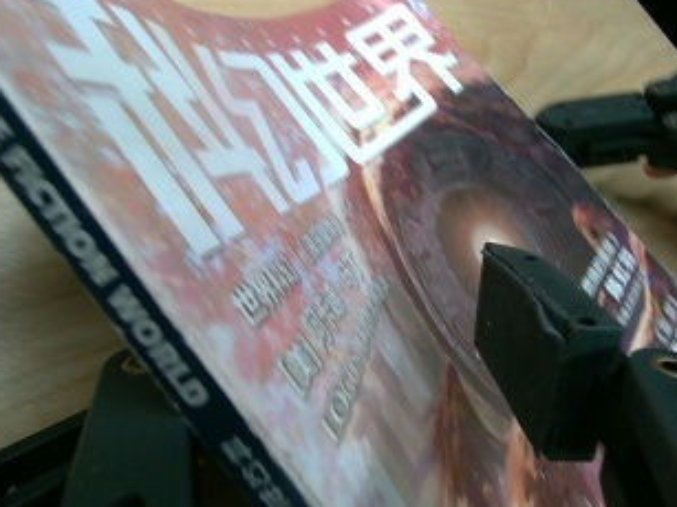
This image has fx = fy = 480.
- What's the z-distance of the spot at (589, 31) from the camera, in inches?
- The camera is 12.4 inches from the spot at (589, 31).
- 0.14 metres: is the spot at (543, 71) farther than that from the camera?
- yes
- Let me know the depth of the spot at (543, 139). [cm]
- Depth: 18.9 centimetres.
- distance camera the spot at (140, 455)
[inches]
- Estimated at 2.1 inches.
